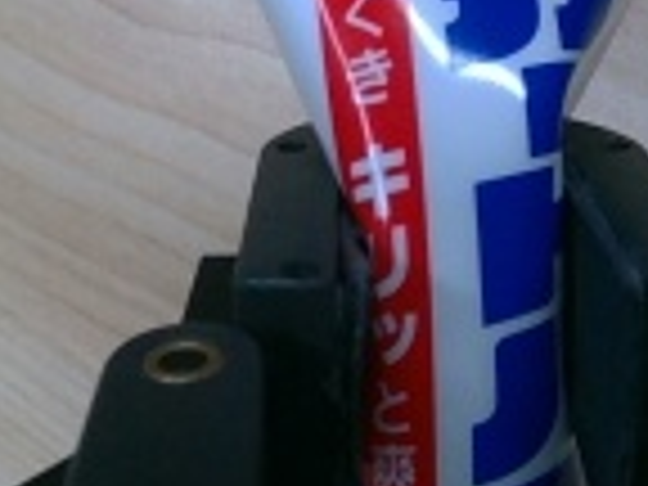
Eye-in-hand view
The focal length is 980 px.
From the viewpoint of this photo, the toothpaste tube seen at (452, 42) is 8.1 cm away.
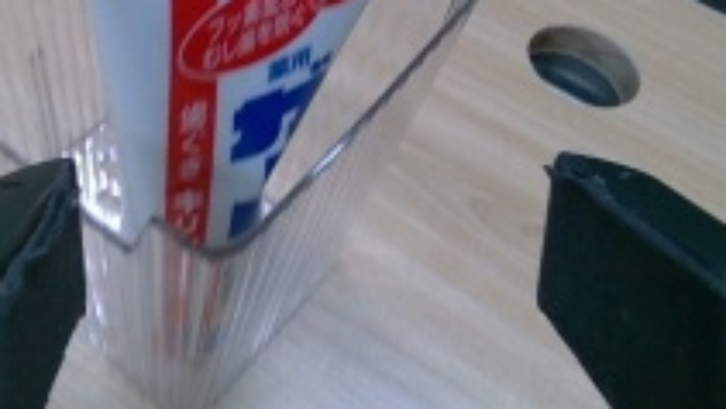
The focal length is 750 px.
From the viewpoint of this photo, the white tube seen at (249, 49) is 11.1 cm away.
